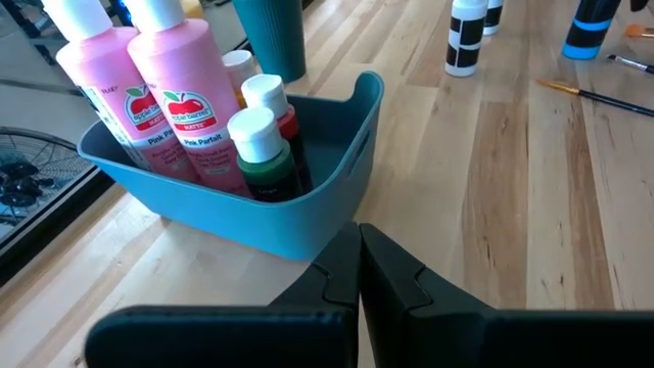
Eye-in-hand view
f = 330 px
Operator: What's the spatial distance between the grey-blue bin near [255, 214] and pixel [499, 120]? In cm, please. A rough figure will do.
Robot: About 25 cm.
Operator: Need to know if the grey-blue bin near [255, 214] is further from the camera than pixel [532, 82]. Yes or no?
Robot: no
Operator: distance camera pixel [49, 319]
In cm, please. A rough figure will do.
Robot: Its depth is about 23 cm.
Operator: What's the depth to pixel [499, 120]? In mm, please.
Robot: Looks like 310 mm.
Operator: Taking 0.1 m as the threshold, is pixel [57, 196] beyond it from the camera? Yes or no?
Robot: yes
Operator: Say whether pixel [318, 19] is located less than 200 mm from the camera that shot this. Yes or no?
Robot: no
